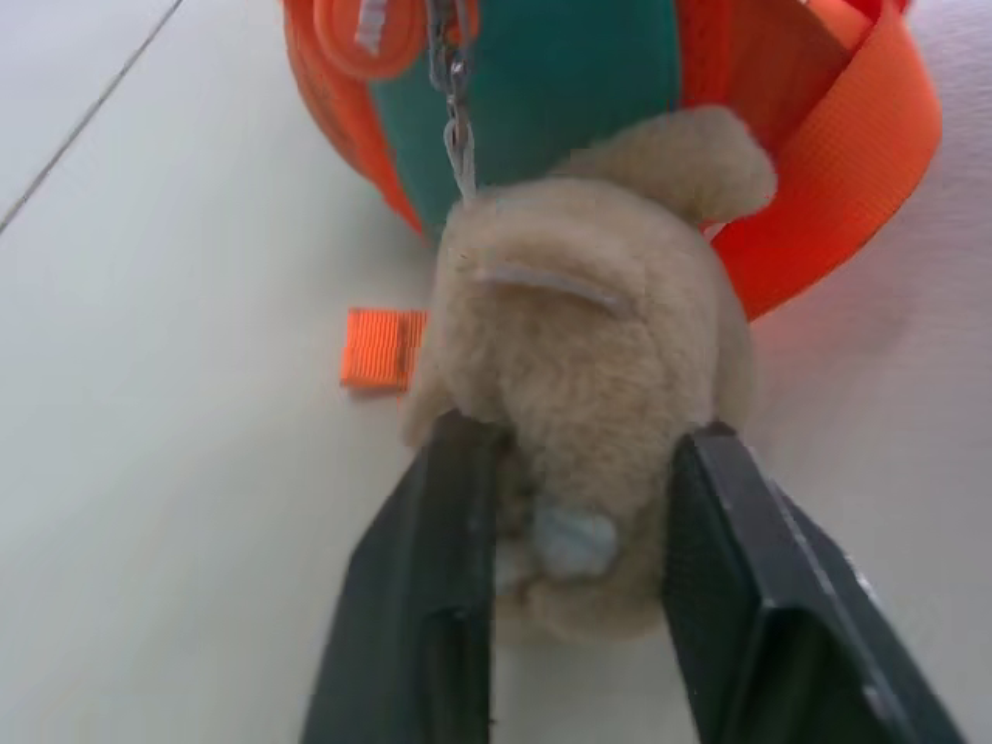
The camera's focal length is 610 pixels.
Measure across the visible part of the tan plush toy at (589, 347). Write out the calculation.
True span ≈ 7.7 cm
Edges: (531, 621), (637, 123)
Apparent span = √((637 - 531)² + (621 - 123)²) = 509 px
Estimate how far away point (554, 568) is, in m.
0.08
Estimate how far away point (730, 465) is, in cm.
7.2
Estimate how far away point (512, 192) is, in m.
0.09
